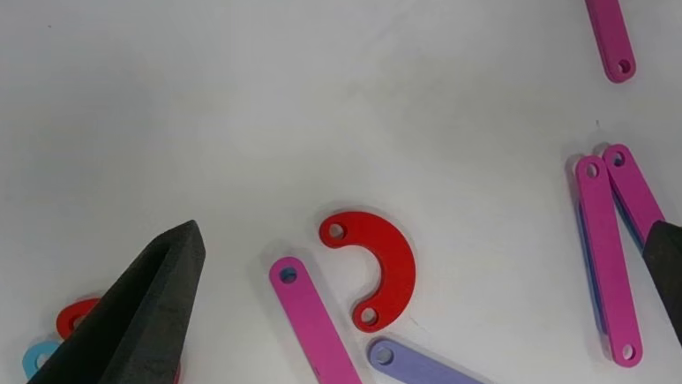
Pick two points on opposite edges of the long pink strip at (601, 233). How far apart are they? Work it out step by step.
Actual size: about 13.2 cm
Edges: (587, 156), (627, 366)
Size in pixels = sqrt((627 - 587)^2 + (366 - 156)^2) = 214 px
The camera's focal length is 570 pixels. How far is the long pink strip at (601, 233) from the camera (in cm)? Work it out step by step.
Distance from the camera = focal length * actual size / size in pixels = 570 * 13.2 / 214 = 35.2 cm
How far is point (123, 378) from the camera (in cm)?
8.3
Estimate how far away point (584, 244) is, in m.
0.352
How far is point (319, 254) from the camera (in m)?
0.317
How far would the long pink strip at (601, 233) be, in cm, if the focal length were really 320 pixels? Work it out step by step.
Distance from the camera = focal length * actual size / size in pixels = 320 * 13.2 / 214 = 19.7 cm
